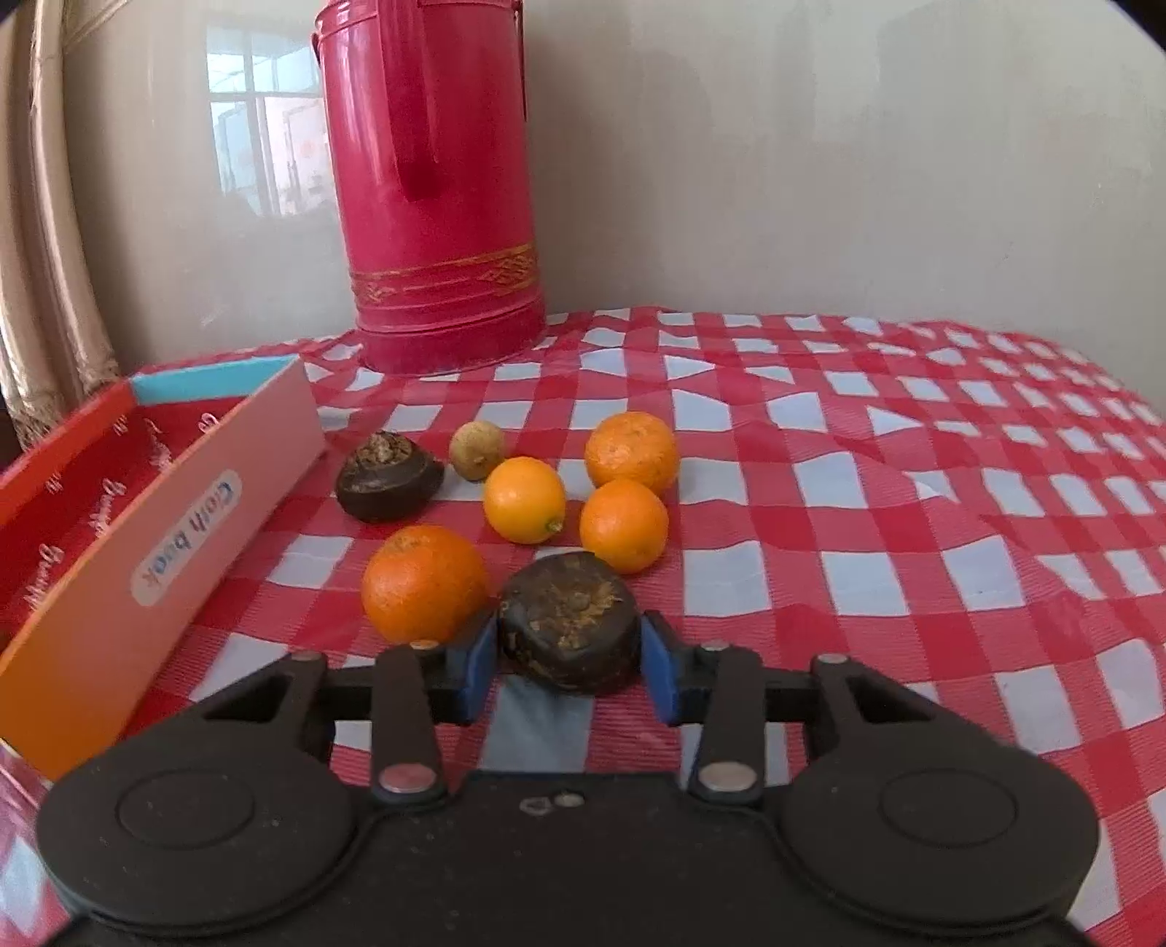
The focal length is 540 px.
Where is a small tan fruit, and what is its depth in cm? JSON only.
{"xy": [476, 450], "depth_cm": 24.0}
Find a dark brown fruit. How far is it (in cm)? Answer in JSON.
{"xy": [569, 630], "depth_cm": 12.3}
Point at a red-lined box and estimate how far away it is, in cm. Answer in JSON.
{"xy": [153, 510], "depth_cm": 15.8}
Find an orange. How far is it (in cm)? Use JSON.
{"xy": [425, 583], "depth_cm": 15.3}
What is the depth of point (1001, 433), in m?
0.254
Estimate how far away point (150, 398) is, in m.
0.285
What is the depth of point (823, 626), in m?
0.162
